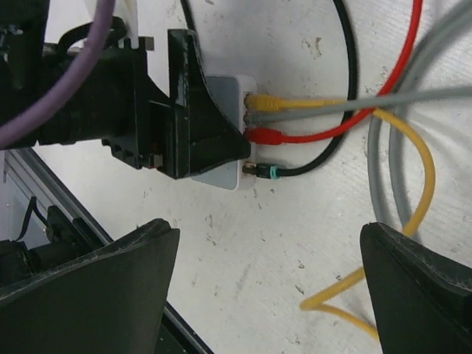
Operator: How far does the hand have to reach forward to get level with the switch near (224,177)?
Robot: 6 in
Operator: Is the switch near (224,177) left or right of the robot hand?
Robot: left
